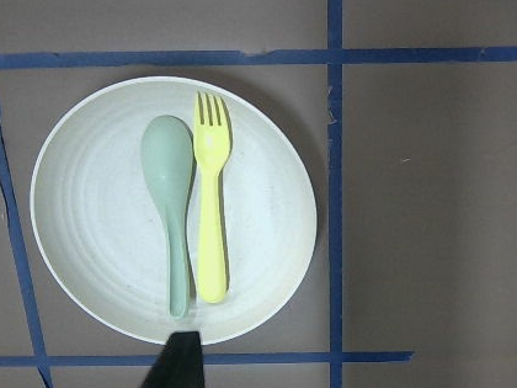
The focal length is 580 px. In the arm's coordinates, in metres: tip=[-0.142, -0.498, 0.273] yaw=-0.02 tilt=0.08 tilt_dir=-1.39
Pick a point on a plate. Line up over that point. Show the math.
Plate: pixel (96, 223)
Going straight down, the gripper lands at: (350, 154)
Gap right in the picture ≈ -0.188 m
Gap up in the picture ≈ -0.048 m
Picture right, in the arm's axes = (cos(yaw), sin(yaw)) = (cos(-0.02), sin(-0.02)) = (1.000, -0.020)
Picture up, in the arm's axes = (-sin(yaw), cos(yaw)) = (0.020, 1.000)
Move = gap right × picture right + gap up × picture up = -0.188 × (1.000, -0.020) + (-0.048) × (0.020, 1.000) = (-0.189, -0.044) m
Goal = tip + move = (-0.142, -0.498) + (-0.189, -0.044) = (-0.331, -0.542) m
Distance to move = √((-0.189)² + (-0.044)²) = 0.194 m
Lined up to begin with (within 0.02 m)? 0.194 ≥ 0.02, so no
